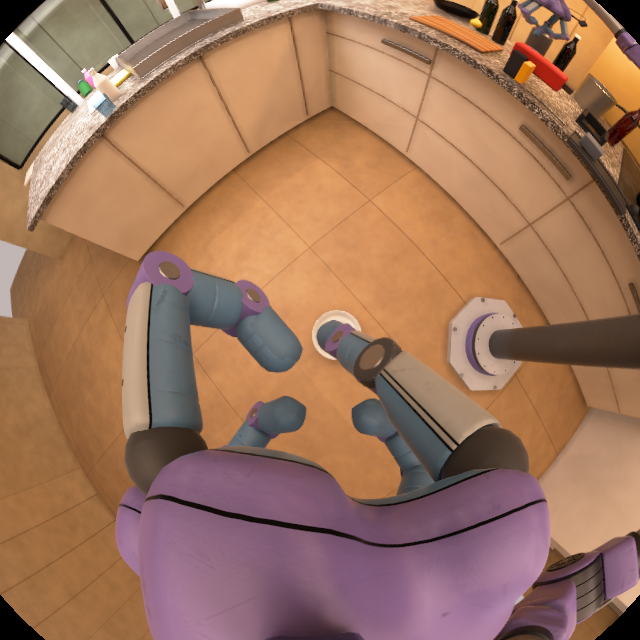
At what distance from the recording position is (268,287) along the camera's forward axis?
1.332 meters

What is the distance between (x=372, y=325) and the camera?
1.272m

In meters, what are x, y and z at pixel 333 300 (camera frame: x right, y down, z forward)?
(0.069, -0.100, 1.298)

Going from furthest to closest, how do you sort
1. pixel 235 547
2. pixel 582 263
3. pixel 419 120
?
pixel 419 120 → pixel 582 263 → pixel 235 547

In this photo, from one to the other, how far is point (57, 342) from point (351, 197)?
111.26 inches

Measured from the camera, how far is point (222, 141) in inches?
45.32

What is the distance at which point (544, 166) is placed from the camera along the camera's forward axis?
0.601 meters

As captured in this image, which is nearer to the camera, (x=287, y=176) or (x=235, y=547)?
(x=235, y=547)

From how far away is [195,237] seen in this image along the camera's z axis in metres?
1.402

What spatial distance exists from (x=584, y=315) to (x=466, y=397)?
1.583 meters

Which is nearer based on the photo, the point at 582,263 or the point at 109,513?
the point at 582,263

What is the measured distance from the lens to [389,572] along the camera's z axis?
0.025 meters

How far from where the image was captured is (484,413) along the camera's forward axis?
53 millimetres

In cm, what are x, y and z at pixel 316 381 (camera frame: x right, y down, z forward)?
(-1.8, 31.3, 127.0)

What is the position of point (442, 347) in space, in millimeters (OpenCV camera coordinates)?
(646, 145, 1231)

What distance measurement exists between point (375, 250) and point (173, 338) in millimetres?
1339

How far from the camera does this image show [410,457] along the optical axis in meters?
0.138

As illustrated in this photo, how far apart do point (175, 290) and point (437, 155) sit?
1540mm

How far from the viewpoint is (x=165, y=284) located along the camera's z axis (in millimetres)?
72

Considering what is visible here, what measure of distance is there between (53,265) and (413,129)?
3.405 metres

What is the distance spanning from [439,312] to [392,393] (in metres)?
1.321

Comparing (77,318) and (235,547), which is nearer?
(235,547)

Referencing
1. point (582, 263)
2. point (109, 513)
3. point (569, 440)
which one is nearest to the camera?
point (582, 263)
